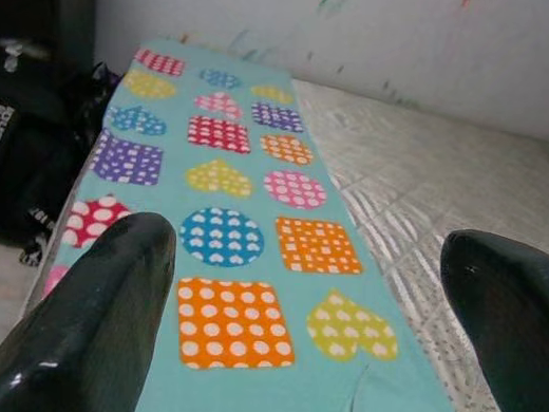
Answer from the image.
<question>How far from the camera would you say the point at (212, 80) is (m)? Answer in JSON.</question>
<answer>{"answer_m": 1.17}</answer>
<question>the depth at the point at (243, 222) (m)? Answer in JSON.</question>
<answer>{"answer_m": 0.71}</answer>
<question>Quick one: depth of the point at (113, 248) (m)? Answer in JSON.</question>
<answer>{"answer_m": 0.08}</answer>
